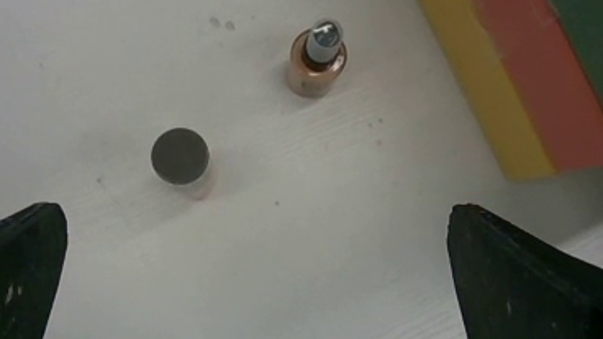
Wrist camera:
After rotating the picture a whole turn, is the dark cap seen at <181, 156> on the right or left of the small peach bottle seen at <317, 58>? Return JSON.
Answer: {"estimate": "left"}
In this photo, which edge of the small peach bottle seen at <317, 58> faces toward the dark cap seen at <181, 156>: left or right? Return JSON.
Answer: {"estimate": "left"}
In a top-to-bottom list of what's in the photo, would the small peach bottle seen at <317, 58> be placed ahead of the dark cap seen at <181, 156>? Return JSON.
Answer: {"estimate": "yes"}
